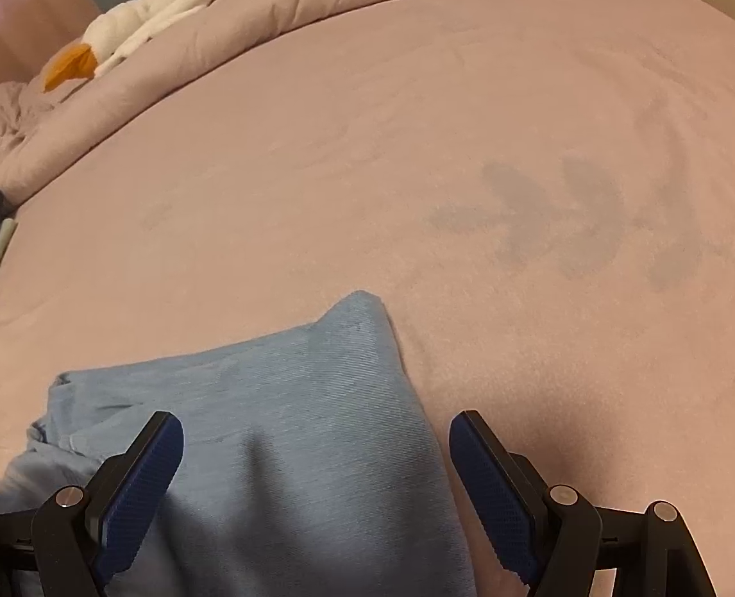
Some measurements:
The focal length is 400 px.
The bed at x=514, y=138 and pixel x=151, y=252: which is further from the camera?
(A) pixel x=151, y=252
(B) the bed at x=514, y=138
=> A
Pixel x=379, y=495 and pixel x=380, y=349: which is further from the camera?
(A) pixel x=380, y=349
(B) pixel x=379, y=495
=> A
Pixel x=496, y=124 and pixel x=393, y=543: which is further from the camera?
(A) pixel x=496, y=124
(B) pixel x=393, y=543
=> A
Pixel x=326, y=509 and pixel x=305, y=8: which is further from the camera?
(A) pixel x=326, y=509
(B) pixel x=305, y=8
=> B
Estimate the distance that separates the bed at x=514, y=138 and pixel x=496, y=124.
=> 21 mm.
